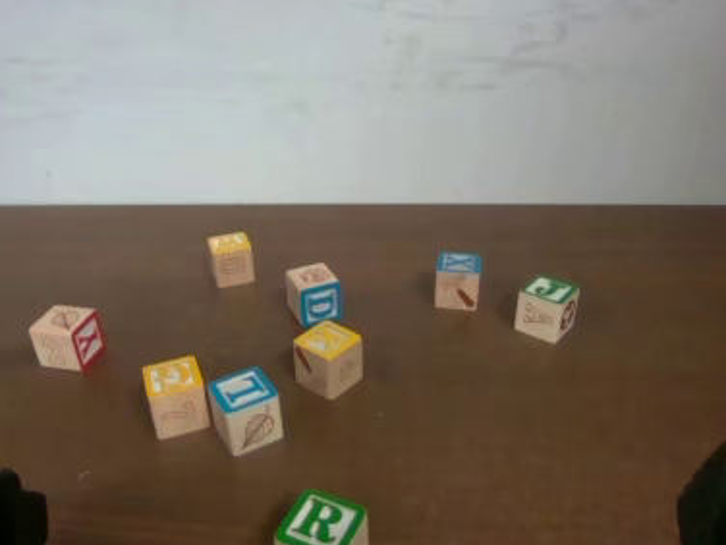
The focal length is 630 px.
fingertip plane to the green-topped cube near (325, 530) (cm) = 11.9
